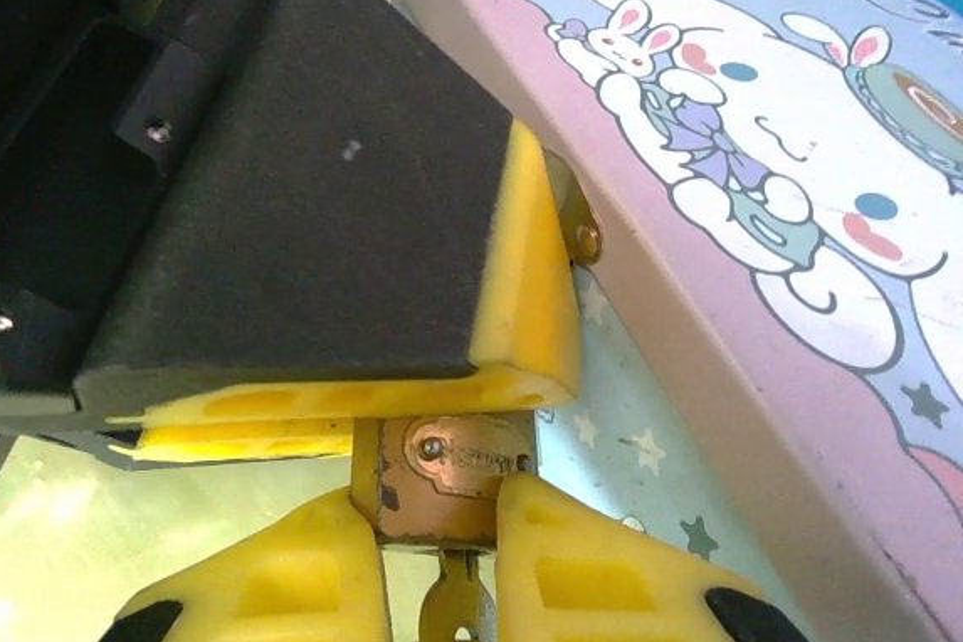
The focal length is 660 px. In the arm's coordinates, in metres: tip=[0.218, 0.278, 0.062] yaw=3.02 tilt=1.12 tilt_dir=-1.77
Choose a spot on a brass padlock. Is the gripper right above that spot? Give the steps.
Brass padlock: pixel (447, 464)
Spot straight below the gripper: (442, 523)
Gap right in the image ~ -0.001 m
Gap up in the image ~ 0.003 m
Image right, in the arm's axes = (cos(yaw), sin(yaw)) = (cos(3.02), sin(3.02)) = (-0.993, 0.121)
Image up, in the arm's axes = (-sin(yaw), cos(yaw)) = (-0.121, -0.993)
Move = gap right * image right + gap up * image up = -0.001 * (-0.993, 0.121) + 0.003 * (-0.121, -0.993) = (0.001, -0.003) m
Target = tip + move = (0.218, 0.278) + (0.001, -0.003) = (0.219, 0.275) m
Length of the move = sqrt(0.001**2 + (-0.003)**2) = 0.003 m
Lined up (within 0.02 m)? 0.003 < 0.02, so yes
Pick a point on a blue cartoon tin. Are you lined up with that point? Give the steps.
Blue cartoon tin: pixel (762, 199)
Spot straight below the gripper: (442, 523)
Gap right in the image ~ 0.051 m
Gap up in the image ~ 0.046 m
Image right, in the arm's axes = (cos(yaw), sin(yaw)) = (cos(3.02), sin(3.02)) = (-0.993, 0.121)
Image up, in the arm's axes = (-sin(yaw), cos(yaw)) = (-0.121, -0.993)
Move = gap right * image right + gap up * image up = 0.051 * (-0.993, 0.121) + 0.046 * (-0.121, -0.993) = (-0.056, -0.040) m
Target = tip + move = (0.218, 0.278) + (-0.056, -0.040) = (0.162, 0.238) m
Length of the move = sqrt((-0.056)**2 + (-0.040)**2) = 0.069 m
Lined up (within 0.02 m)? 0.069 >= 0.02, so no
